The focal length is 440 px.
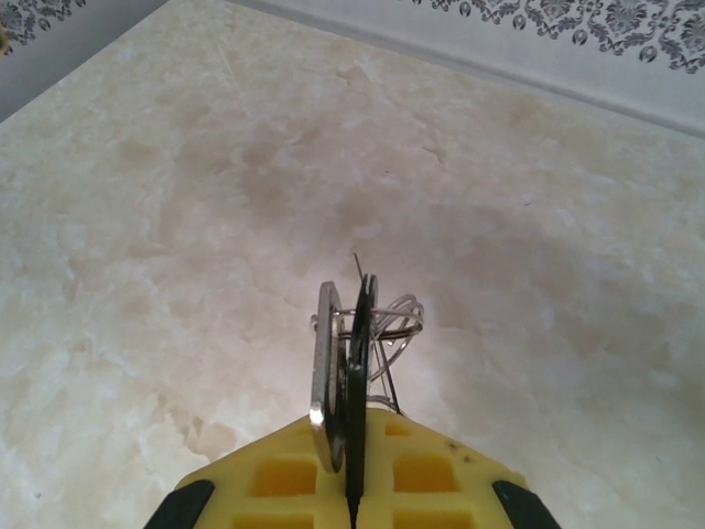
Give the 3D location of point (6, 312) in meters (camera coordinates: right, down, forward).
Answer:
(-0.315, 0.039, 0.390)

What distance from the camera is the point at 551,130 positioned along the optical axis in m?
0.40

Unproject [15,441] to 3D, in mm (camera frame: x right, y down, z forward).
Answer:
(-256, 131, 326)

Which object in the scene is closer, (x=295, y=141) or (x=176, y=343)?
(x=176, y=343)

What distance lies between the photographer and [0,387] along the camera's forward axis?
35.1 cm

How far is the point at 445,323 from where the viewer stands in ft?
1.06

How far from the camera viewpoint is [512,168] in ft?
1.27

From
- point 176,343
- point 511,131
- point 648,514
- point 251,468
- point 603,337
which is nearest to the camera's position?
point 251,468

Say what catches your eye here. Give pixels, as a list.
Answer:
- black-headed key (359, 364)

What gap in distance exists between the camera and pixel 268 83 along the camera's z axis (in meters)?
0.50

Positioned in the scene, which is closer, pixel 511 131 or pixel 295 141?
pixel 511 131

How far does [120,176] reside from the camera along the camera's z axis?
460mm

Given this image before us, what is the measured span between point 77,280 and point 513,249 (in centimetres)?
38.7

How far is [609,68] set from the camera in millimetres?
403

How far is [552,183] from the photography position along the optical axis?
373 millimetres

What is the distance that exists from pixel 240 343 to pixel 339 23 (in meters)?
0.44

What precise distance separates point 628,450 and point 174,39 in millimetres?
674

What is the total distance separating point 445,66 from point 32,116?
0.51 meters
